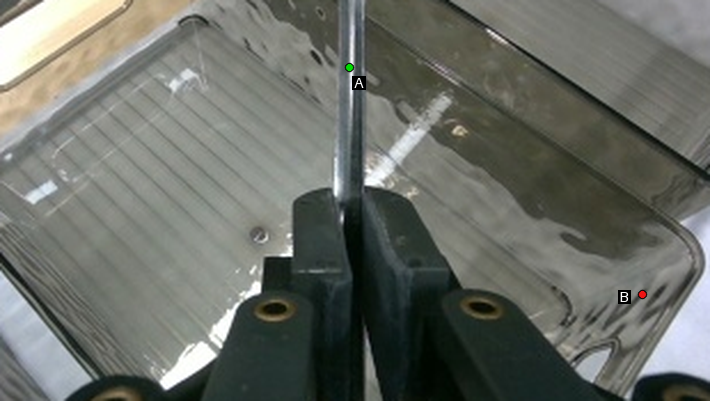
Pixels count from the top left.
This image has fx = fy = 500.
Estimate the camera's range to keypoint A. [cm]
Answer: 8.7 cm
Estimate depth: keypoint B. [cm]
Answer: 17.7 cm
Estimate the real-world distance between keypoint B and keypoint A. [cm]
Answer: 14.3 cm
